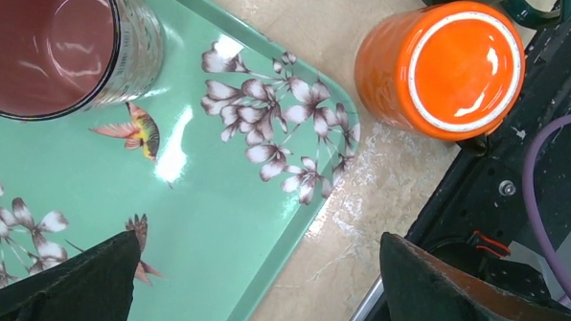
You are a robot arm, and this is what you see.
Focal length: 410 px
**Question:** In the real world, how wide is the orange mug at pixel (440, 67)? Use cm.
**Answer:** approximately 10.9 centimetres

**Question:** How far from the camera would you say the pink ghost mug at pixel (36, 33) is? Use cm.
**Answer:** approximately 27.7 centimetres

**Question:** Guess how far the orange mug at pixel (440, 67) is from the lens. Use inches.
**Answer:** approximately 9.5 inches

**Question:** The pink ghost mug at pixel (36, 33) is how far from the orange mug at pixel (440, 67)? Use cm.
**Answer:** approximately 26.4 centimetres

